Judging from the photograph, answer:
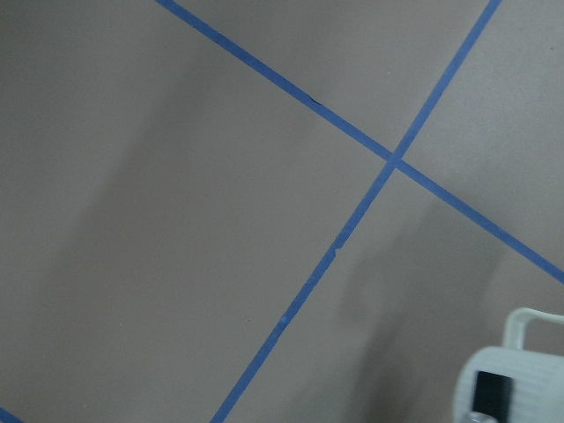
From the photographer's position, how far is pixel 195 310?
1.249 ft

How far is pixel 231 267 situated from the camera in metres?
0.386

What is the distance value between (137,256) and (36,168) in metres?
0.120

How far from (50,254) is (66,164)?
82 millimetres

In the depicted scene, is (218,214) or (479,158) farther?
(479,158)

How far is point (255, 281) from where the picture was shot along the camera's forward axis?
38.8cm

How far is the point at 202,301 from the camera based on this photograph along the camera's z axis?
38.2 centimetres

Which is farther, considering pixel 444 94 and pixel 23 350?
pixel 444 94

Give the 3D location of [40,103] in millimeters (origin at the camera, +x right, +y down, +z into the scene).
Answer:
(-221, -101, 372)

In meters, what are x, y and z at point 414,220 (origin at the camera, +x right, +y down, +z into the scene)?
(0.132, 0.007, 0.408)

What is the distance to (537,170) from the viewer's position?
0.425m

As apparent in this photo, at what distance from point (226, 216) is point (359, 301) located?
15.4 centimetres

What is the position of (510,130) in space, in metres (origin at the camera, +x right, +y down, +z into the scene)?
(0.236, -0.086, 0.424)

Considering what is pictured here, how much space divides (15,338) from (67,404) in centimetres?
7.5

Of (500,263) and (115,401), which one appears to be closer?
(115,401)

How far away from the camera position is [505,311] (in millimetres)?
415

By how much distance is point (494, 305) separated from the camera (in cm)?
41.5

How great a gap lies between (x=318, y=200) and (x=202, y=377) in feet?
0.651

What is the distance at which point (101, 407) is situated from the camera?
0.368 m

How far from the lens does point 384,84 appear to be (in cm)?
41.0

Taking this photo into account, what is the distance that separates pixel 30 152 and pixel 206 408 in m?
0.283
